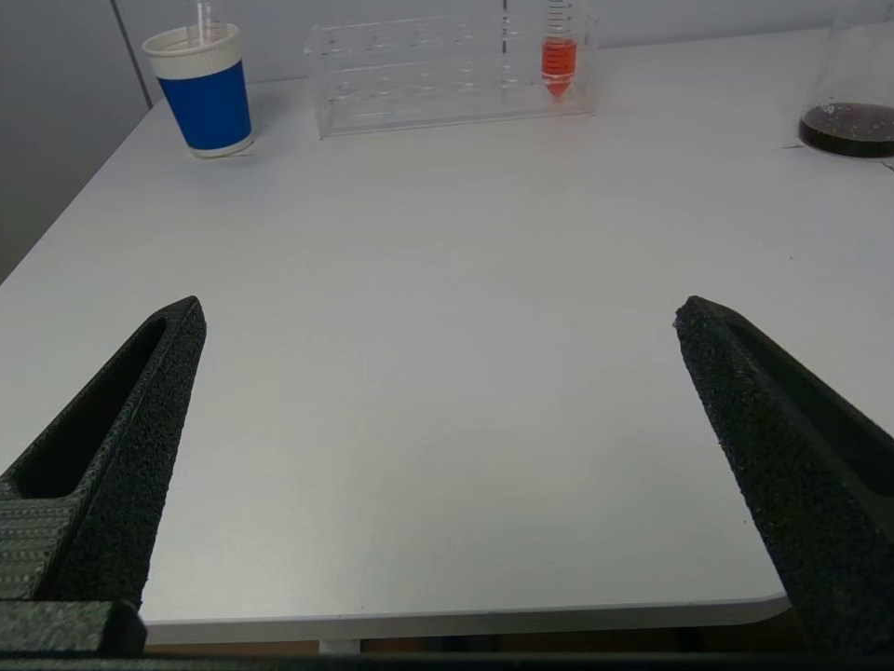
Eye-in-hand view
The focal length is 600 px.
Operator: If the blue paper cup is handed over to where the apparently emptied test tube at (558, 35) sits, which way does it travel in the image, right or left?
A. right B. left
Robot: A
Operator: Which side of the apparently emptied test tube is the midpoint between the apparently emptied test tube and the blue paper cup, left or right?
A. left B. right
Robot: A
